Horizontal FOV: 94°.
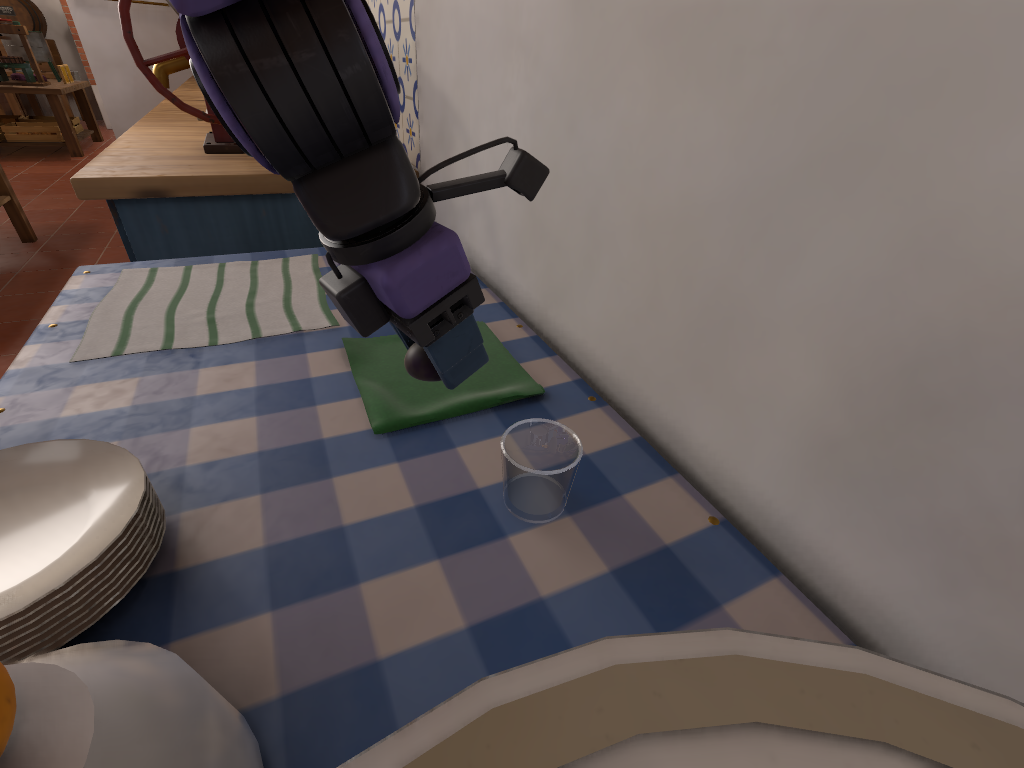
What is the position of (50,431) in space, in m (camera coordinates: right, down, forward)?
(-0.446, 0.046, 0.458)

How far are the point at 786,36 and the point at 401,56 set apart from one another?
997 millimetres

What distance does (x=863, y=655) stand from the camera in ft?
0.554

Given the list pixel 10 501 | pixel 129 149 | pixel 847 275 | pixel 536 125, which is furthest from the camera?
pixel 129 149

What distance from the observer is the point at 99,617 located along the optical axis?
0.300m

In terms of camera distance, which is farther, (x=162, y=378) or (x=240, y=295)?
(x=240, y=295)

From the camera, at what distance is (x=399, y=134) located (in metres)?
1.200

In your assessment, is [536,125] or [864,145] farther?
[536,125]

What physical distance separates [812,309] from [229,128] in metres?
0.366

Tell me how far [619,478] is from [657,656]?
0.295 m

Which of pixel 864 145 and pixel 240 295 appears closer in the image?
pixel 864 145

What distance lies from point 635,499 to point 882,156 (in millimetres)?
304

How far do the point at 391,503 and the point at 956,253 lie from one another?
41.8cm

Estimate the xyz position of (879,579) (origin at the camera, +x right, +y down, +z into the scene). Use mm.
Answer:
(256, 136, 330)

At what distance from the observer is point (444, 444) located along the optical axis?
0.479 metres

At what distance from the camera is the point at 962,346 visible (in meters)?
0.264

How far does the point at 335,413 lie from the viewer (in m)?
0.509

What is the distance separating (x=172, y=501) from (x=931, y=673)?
0.491m

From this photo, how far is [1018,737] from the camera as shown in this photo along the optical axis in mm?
151

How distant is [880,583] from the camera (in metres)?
0.330

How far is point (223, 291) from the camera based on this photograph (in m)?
0.735

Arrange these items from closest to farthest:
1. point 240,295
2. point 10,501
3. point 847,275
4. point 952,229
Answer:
1. point 952,229
2. point 847,275
3. point 10,501
4. point 240,295

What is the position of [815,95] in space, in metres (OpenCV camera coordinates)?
(0.196, -0.187, 0.307)
